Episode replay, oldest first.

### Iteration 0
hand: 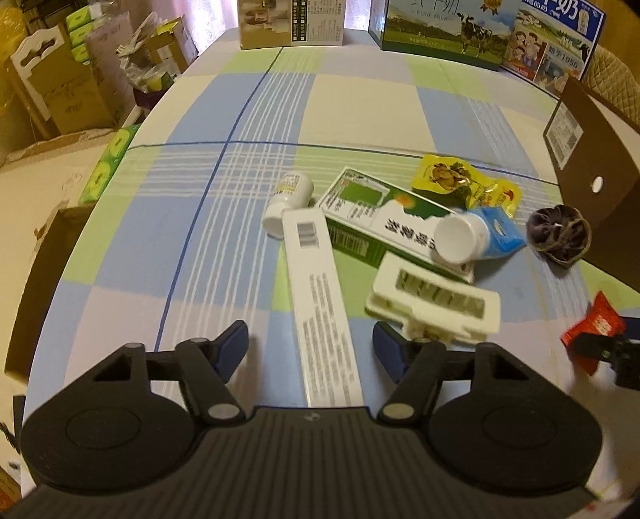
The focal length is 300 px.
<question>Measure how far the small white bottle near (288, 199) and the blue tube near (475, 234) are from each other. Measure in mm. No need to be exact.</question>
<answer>125 millimeters</answer>
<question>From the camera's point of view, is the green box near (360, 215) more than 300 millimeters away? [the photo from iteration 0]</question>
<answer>no</answer>

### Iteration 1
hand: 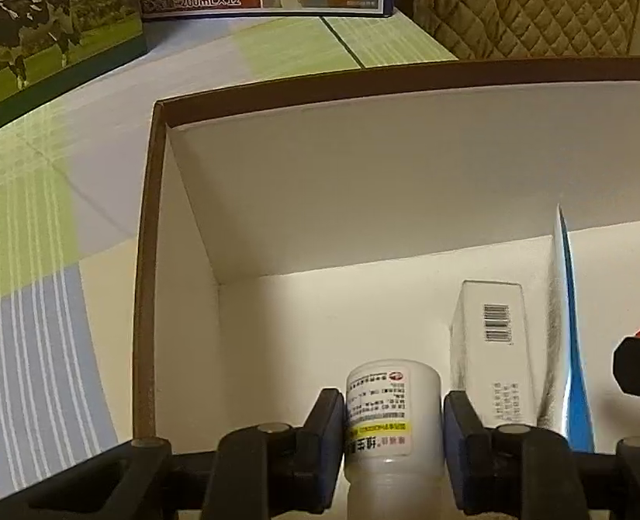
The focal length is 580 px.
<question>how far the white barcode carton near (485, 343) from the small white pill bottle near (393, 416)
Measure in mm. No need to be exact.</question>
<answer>100 millimeters</answer>
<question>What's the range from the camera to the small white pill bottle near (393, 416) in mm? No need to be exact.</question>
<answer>136 millimeters</answer>
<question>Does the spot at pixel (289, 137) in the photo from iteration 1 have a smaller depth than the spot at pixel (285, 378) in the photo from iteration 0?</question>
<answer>no</answer>
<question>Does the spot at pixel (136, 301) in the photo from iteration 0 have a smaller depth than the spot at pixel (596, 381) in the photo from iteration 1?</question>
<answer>yes</answer>
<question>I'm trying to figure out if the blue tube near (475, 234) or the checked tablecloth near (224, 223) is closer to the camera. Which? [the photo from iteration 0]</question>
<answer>the blue tube</answer>
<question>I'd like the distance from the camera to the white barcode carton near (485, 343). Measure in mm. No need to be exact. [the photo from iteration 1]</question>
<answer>223 millimeters</answer>
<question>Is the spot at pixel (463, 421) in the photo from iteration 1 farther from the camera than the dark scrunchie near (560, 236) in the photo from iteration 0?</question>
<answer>no</answer>
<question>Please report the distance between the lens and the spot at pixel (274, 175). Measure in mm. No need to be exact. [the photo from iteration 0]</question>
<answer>256 millimeters</answer>
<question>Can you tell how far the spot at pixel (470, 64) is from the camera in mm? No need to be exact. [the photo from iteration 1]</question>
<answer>212 millimeters</answer>
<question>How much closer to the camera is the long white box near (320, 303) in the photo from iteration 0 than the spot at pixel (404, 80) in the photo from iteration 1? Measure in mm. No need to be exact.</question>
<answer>61 millimeters</answer>
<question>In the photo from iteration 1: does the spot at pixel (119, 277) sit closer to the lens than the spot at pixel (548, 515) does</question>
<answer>no</answer>
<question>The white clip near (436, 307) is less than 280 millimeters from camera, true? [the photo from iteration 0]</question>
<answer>yes</answer>
